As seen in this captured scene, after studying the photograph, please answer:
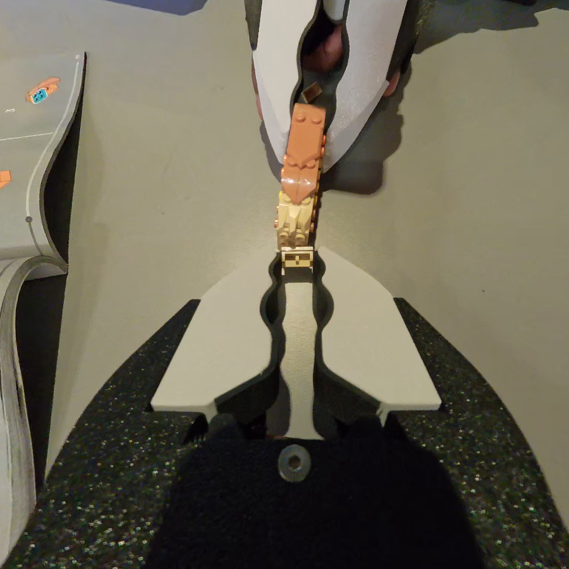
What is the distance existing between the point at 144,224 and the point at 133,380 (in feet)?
0.43

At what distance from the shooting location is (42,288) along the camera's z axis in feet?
0.54

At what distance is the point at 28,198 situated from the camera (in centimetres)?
15.5

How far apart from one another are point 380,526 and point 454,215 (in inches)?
6.91

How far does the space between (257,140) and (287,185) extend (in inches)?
3.35

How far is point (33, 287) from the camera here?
0.17m

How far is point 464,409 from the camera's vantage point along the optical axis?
0.06m

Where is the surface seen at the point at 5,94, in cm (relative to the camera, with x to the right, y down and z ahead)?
(-20.1, -13.9, 20.7)

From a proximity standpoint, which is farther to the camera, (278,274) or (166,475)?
(278,274)

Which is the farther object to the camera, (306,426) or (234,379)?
(306,426)

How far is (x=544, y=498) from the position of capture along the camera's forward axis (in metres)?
0.05

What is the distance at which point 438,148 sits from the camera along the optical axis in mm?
184

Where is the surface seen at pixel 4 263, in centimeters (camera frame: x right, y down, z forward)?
(-13.4, -1.1, 14.1)

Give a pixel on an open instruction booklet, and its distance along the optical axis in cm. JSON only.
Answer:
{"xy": [3, 163], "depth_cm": 17.0}

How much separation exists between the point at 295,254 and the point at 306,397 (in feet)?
0.24

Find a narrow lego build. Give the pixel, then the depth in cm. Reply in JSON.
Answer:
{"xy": [301, 170], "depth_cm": 12.9}

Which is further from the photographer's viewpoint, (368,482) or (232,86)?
(232,86)

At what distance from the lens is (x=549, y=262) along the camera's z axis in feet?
0.52

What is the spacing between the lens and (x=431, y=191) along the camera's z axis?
175mm
